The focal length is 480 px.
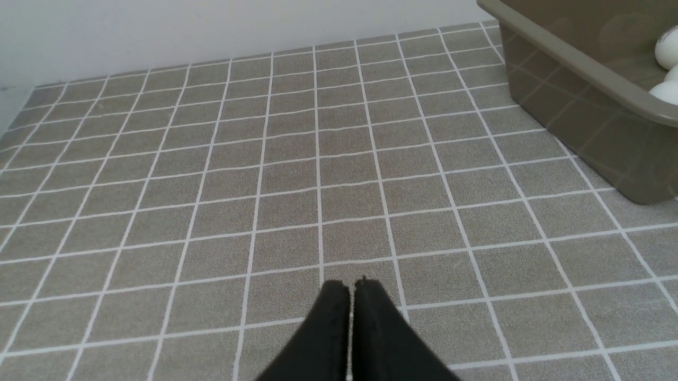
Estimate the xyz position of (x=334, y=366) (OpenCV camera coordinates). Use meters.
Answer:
(-0.001, 0.028, 0.078)

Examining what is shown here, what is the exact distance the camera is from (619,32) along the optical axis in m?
0.446

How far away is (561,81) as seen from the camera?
0.324 meters

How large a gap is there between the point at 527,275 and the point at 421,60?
29.1cm

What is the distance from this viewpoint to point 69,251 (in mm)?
333

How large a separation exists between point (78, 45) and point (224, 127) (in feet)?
0.733

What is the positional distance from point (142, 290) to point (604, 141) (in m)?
0.311

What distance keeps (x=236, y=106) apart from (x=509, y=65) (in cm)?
25.1

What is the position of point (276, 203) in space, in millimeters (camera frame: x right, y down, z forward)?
(-48, 5, 353)

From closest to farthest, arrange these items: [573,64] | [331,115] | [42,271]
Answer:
[573,64] → [42,271] → [331,115]

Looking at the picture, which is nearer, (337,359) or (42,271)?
(337,359)

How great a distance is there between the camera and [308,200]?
0.352 meters

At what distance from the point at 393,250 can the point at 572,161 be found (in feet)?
0.522

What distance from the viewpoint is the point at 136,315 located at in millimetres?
288

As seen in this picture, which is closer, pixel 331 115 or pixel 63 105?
pixel 331 115

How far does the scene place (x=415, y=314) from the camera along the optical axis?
0.893ft

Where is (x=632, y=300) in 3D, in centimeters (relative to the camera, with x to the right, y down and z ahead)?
(16.1, 5.8, 26.6)

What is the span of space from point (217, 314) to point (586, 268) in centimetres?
22.0

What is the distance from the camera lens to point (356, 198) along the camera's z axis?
349 millimetres

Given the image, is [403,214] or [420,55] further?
[420,55]

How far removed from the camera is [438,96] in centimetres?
44.6

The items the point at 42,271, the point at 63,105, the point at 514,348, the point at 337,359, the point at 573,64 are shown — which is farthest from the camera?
the point at 63,105

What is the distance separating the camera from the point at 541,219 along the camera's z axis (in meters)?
0.318
